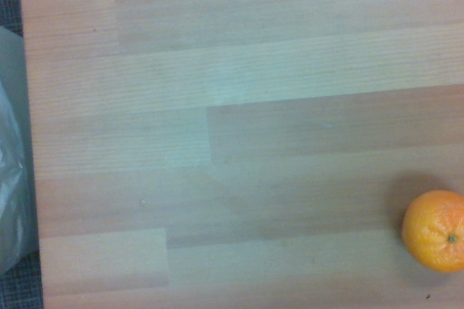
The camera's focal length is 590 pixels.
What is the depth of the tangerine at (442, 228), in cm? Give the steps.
Physical size ≈ 5.0 cm
Endpoints: (442, 190), (442, 272)
Size in the image = 272 - 190 = 82 px
Distance = focal length * physical size / size in the image = 590 * 5.0 / 82 = 36.0 cm
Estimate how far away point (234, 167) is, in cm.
40.4
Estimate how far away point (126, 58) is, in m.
0.41
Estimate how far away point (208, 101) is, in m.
0.41
